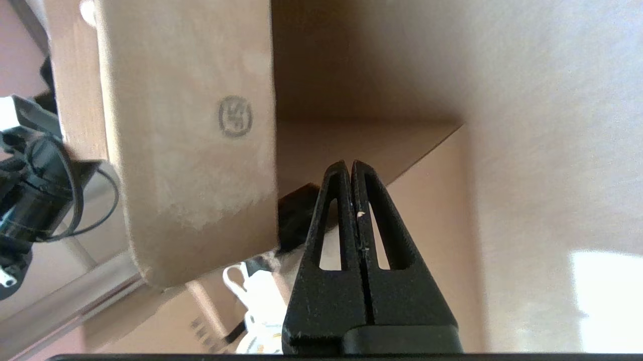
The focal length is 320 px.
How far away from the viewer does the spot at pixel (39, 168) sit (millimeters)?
That's 339 mm.

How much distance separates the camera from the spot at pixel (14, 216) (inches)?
Approximately 13.3 in.

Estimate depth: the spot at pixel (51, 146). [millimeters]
About 333 mm.

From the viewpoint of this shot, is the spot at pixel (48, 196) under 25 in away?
Yep

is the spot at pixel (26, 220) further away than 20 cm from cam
Yep

